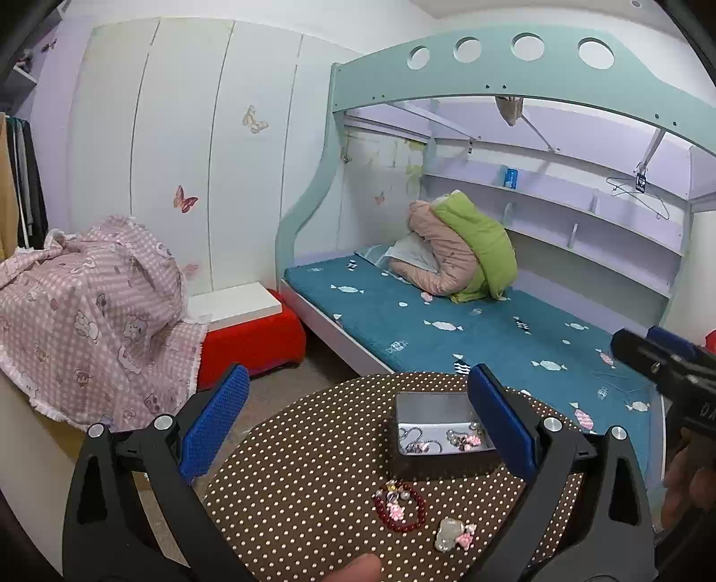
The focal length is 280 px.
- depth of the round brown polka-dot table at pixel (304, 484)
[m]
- Maybe 0.253 m.
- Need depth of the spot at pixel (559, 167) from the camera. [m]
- Looks like 1.219 m.
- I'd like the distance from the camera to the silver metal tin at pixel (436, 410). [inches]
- The silver metal tin at pixel (436, 410) sits about 13.2 in away.
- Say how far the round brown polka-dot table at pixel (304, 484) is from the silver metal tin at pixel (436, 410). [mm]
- Roughly 196 mm in a straight line.
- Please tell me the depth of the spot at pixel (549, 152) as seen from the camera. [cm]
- It's roughly 123.6 cm from the lens.
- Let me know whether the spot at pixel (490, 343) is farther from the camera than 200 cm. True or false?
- False
